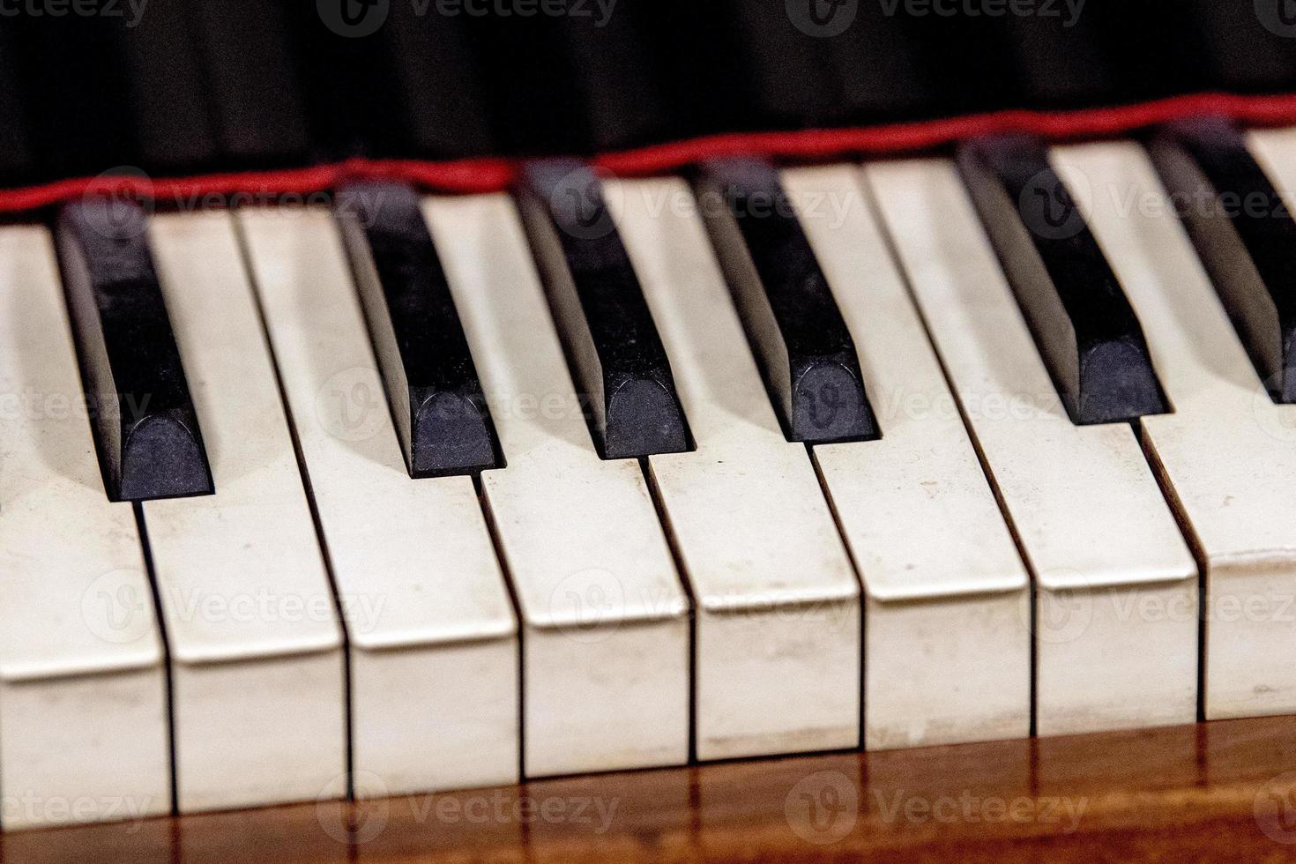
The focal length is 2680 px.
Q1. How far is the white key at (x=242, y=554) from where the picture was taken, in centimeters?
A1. ~34.4 cm

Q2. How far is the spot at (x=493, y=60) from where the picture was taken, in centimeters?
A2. ~39.5 cm

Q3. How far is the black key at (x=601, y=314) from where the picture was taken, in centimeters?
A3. ~37.5 cm

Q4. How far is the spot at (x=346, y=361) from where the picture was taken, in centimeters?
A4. ~37.8 cm

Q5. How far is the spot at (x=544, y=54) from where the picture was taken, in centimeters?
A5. ~39.5 cm

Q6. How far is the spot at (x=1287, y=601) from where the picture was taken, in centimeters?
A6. ~35.5 cm

